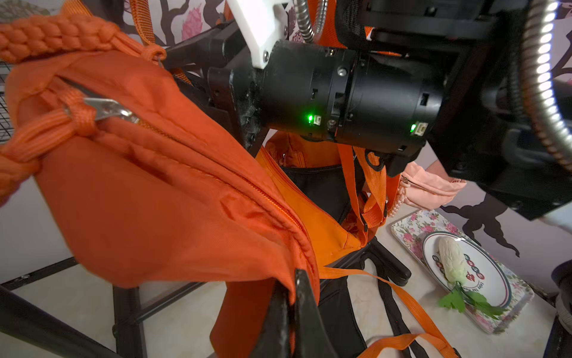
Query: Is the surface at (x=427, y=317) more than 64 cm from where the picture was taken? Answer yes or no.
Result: No
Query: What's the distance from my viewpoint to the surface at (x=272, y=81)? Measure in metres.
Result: 0.12 m
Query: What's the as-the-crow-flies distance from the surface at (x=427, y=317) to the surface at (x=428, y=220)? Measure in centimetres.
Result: 33 cm
